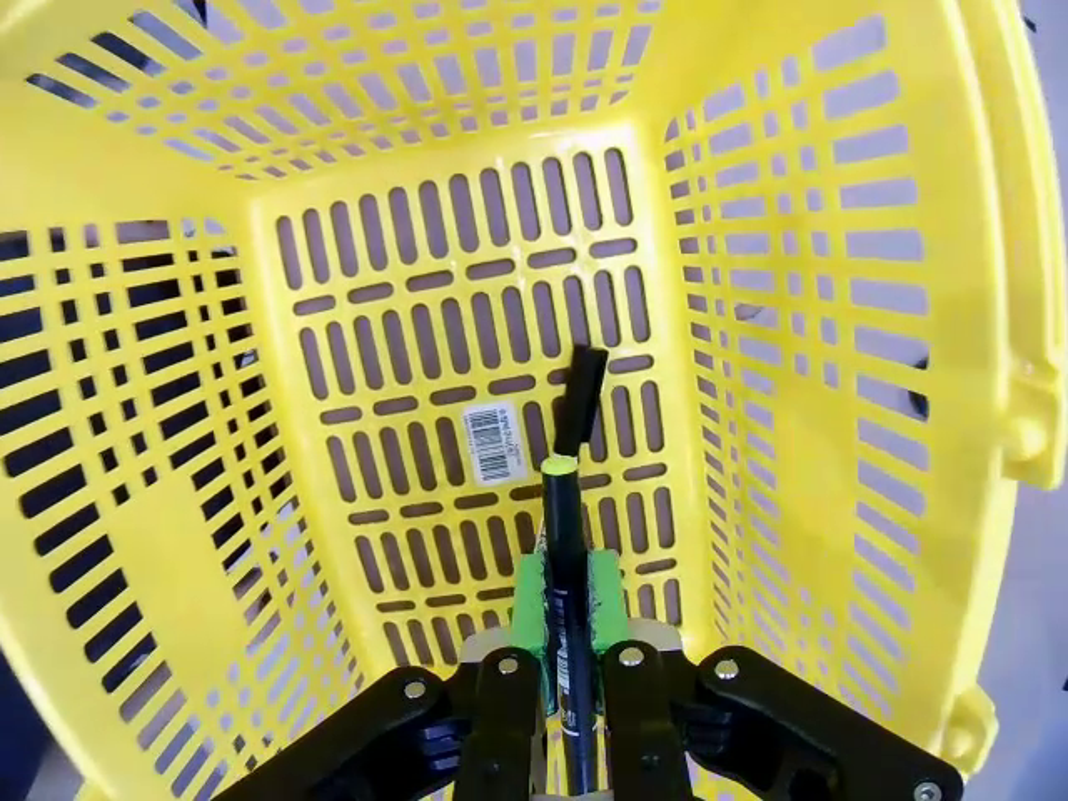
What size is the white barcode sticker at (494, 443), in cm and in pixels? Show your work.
Actual size ≈ 3.9 cm
Edge pixels: (488, 404), (502, 483)
Apparent size = √((502 - 488)² + (483 - 404)²) = 80 px
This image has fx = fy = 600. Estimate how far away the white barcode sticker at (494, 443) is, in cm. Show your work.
Depth = focal length · actual size / apparent size = 600 · 3.9 / 80 = 29.2 cm
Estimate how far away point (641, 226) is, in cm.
25.7
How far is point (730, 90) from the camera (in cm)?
17.1
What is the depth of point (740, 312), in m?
0.21
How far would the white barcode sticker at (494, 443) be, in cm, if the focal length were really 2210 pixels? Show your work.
Depth = focal length · actual size / apparent size = 2210 · 3.9 / 80 = 107.7 cm
